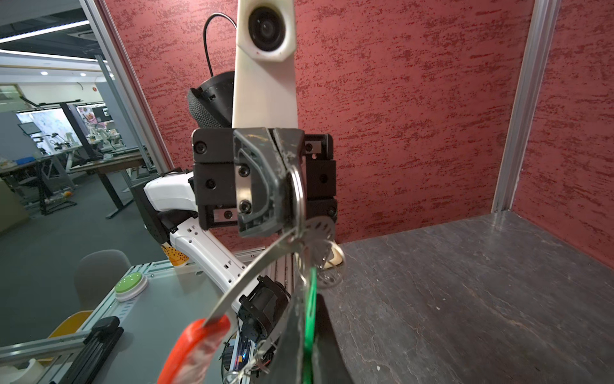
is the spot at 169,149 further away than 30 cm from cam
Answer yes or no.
Yes

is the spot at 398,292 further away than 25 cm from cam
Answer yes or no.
Yes

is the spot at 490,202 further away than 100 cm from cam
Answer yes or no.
No

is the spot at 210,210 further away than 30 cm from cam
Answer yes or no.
No

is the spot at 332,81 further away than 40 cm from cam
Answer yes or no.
Yes

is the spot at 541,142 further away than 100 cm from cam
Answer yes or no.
No

